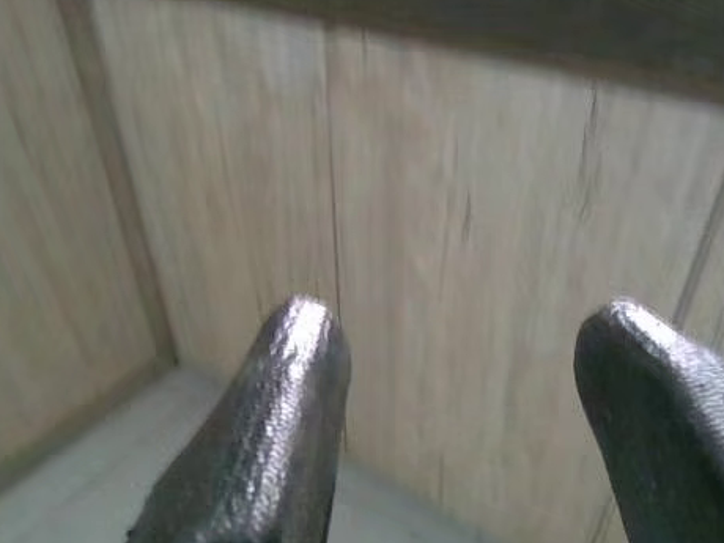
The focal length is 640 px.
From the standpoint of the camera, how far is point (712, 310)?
1.670ft

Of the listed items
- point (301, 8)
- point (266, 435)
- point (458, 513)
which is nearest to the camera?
point (266, 435)

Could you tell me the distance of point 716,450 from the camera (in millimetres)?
62

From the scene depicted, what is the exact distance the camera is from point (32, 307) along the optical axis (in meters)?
0.974

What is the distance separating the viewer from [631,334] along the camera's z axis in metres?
0.085

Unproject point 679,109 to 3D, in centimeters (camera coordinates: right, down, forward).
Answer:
(23.1, -11.8, 44.6)

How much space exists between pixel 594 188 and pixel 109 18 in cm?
68.1

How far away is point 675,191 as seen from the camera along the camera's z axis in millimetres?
478

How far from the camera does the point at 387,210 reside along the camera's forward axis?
2.294 feet

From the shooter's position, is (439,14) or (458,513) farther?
(458,513)

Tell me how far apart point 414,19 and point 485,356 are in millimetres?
373

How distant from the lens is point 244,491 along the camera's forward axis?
0.062 m

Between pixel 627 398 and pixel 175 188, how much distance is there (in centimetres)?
94.9

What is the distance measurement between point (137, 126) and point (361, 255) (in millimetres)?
418

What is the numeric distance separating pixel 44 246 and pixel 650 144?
83.9 cm

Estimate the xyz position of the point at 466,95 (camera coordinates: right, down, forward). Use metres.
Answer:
(0.094, -0.157, 0.560)

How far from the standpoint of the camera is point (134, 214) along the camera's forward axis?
1.053 metres

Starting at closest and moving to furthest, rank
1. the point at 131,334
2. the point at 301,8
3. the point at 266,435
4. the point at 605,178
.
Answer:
the point at 266,435 < the point at 605,178 < the point at 301,8 < the point at 131,334

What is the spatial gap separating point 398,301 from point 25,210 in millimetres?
551

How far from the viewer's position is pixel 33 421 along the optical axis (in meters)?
1.035

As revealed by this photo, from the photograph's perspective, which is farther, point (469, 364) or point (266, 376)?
point (469, 364)

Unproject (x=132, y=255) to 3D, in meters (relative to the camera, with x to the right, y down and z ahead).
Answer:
(-0.375, -0.026, 1.076)

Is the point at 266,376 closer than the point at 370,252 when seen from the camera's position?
Yes
